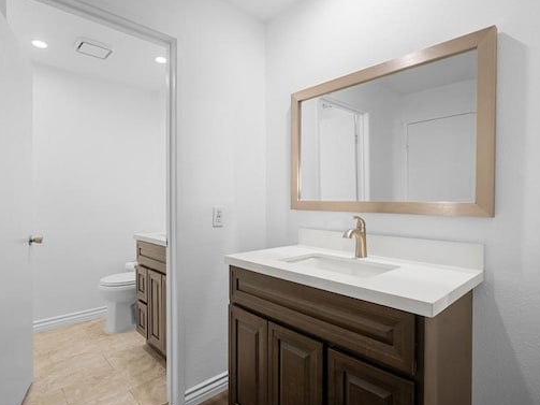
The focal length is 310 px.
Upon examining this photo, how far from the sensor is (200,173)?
1764 mm

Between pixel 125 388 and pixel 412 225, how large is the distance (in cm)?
190

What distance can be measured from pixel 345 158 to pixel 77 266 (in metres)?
2.69

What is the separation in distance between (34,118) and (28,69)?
1.13 m

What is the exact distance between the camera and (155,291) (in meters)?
2.12

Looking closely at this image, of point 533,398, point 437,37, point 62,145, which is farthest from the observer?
point 62,145

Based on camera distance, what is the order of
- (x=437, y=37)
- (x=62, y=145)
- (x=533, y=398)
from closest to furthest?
1. (x=533, y=398)
2. (x=437, y=37)
3. (x=62, y=145)

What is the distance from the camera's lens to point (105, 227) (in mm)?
3062

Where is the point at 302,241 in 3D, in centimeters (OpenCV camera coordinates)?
(20, 24, 188)

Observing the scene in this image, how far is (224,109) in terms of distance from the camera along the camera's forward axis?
188 cm

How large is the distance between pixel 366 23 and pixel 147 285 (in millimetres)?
2163

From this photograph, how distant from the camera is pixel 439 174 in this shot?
135 centimetres

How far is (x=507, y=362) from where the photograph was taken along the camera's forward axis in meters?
1.15

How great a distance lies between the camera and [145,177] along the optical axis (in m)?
3.36

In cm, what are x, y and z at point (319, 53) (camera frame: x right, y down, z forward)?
(29, -88, 179)

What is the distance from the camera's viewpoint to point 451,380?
1.04m

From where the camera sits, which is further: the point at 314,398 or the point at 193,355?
the point at 193,355

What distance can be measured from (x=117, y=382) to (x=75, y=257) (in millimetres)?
1461

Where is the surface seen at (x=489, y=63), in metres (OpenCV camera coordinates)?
(0.84, -0.53, 1.18)

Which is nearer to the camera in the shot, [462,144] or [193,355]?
[462,144]

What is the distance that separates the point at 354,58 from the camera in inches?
64.0

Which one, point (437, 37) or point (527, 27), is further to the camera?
point (437, 37)

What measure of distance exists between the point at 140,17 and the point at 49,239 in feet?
7.27
